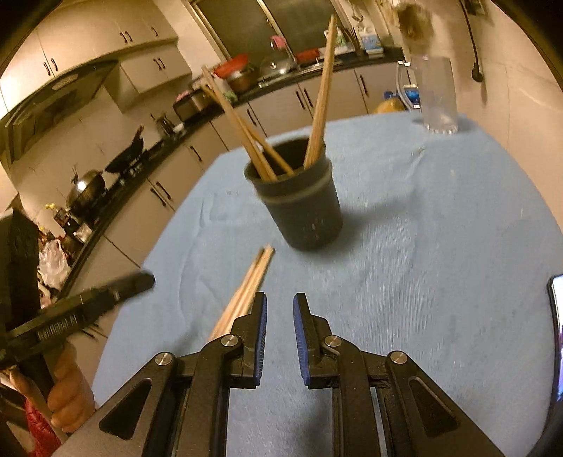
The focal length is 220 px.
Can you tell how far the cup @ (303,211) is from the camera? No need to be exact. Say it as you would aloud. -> nineteen centimetres
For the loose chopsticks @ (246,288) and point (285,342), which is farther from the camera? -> the loose chopsticks @ (246,288)
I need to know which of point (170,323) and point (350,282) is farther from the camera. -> point (170,323)
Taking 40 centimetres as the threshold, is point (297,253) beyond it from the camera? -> no
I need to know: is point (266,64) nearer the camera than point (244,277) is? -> no
